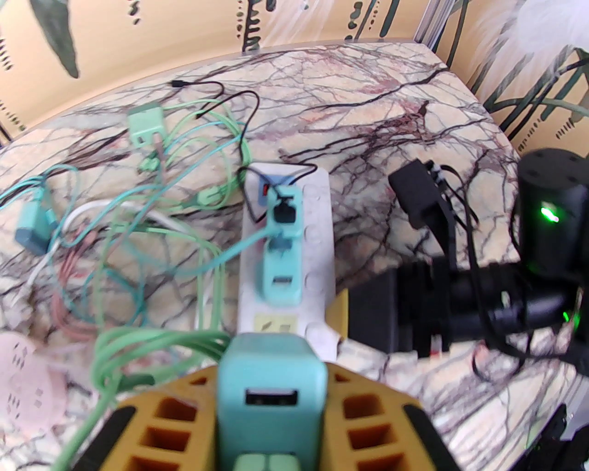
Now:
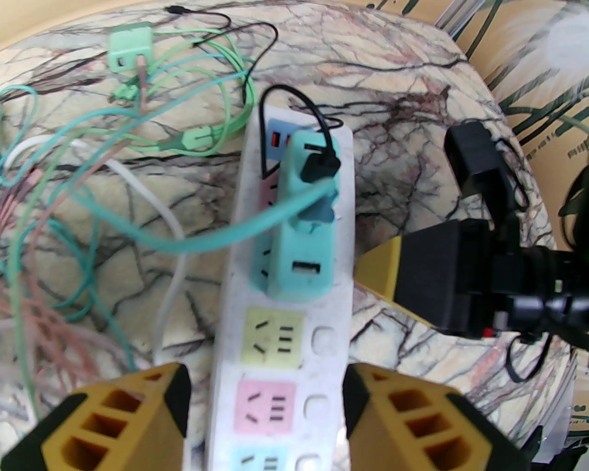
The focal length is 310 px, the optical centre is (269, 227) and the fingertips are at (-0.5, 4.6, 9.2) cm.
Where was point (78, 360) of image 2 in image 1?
[138, 368]
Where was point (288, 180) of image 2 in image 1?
[267, 223]
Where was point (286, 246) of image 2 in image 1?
[267, 267]
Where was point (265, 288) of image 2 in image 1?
[264, 299]
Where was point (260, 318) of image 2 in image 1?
[264, 321]
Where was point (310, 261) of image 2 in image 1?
[286, 276]
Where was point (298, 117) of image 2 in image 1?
[282, 168]
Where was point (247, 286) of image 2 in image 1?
[254, 299]
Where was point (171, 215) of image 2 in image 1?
[196, 256]
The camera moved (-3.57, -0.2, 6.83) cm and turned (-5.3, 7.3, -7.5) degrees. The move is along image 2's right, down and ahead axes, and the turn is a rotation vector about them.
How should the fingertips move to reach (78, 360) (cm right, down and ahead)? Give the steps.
Same point in image 1: (138, 368)
Lens distortion: too large to triangulate
Estimated depth ~ 15.3 cm
Right of the camera ~ -12.2 cm
Down from the camera ~ 8.6 cm
From the fingertips = (right, down, depth) - fingertips = (-12.2, 8.6, 15.3) - (-0.5, 4.6, 9.2) = (-11.7, 4.0, 6.1) cm
Between the fingers? no
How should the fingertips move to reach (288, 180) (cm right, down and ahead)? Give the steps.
Same point in image 1: (267, 223)
Lens distortion: small
Corrected for the turn = (267, 223) rotated by (5.3, -7.3, 7.5) degrees = (230, 191)
Shift in x = 230 - 288 = -58 px
Pixels from centre = 230 - 269 = -39 px
Depth = (focal length * move right - pixels from centre * move ahead) / shift = (310 * (-3.57) - (-39) * 6.83) / (-58) = (-1106.7 - (-266.37)) / (-58) = -840.33 / (-58) = 14.5 cm
Right of the camera = (x - centre x) * depth / focal length = (288 - 269) * 14.5 / 310 = 0.9 cm
Down from the camera = (y - centre y) * depth / focal length = (180 - 227) * 14.5 / 310 = -2.2 cm
From the fingertips = (right, down, depth) - fingertips = (0.9, -2.2, 14.5) - (-0.5, 4.6, 9.2) = (1.4, -6.8, 5.3) cm
Between the fingers? no
